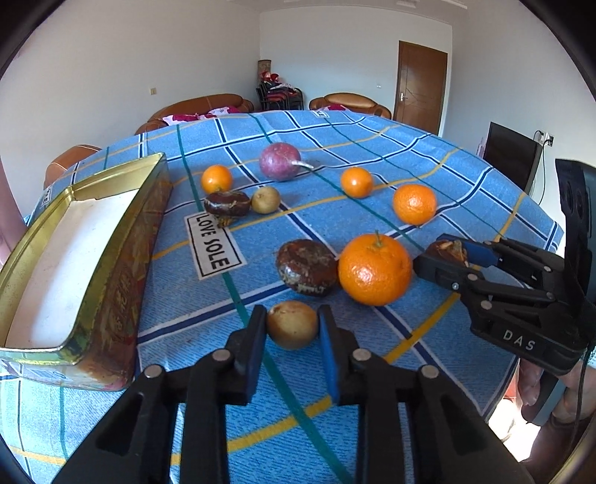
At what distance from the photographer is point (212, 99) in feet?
8.06

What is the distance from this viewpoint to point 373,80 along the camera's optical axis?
112.46 inches

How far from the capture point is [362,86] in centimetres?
299.6

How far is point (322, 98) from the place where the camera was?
310.8 centimetres

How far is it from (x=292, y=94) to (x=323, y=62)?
896 millimetres

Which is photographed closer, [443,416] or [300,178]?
[443,416]

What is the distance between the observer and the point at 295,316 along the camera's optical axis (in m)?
0.10

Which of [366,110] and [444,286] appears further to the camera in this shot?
[366,110]

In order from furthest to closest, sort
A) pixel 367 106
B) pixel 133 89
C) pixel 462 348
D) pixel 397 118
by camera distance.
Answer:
1. pixel 397 118
2. pixel 367 106
3. pixel 133 89
4. pixel 462 348

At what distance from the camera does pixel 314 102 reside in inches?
124.96

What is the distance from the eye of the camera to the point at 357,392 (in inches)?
2.51

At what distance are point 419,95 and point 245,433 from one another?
14.728 feet

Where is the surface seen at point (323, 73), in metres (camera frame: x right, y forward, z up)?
(0.558, 3.053, 3.198)

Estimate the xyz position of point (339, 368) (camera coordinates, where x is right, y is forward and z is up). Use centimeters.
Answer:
(1.7, 7.1, -4.0)

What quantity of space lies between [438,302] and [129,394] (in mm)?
180

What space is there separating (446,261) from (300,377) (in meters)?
0.12

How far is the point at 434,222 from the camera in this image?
209 millimetres

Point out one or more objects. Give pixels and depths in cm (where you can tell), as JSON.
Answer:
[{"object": "small yellow fruit", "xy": [293, 324], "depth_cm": 10.1}, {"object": "blue checked cloth", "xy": [428, 156], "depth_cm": 32.8}, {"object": "open tin", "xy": [85, 260]}]
